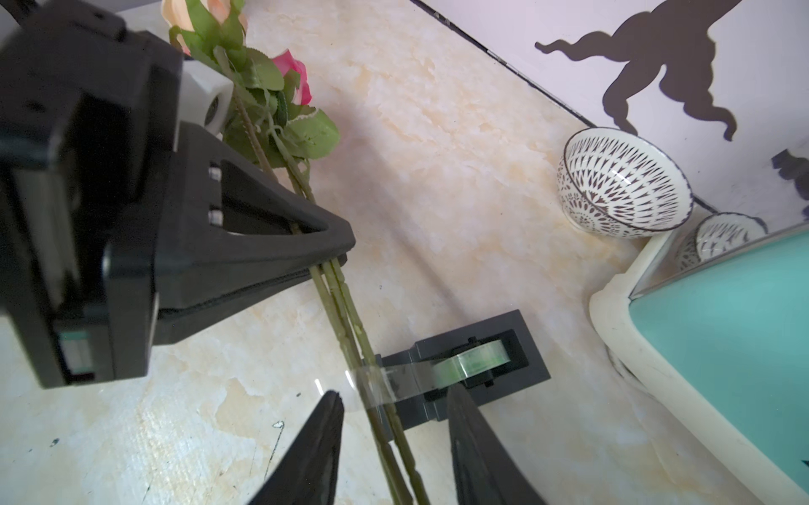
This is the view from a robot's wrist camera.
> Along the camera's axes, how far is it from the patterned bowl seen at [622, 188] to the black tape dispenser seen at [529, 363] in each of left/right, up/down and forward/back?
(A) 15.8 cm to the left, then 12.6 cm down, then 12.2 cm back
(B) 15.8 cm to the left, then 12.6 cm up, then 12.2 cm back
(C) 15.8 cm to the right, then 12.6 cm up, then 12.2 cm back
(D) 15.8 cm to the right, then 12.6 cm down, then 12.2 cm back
(A)
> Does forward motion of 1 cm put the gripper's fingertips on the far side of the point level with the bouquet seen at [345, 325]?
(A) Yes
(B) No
(B)
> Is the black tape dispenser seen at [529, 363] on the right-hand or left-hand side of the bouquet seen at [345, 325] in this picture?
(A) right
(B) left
(A)
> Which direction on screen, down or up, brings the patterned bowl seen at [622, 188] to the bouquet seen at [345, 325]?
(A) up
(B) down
(B)
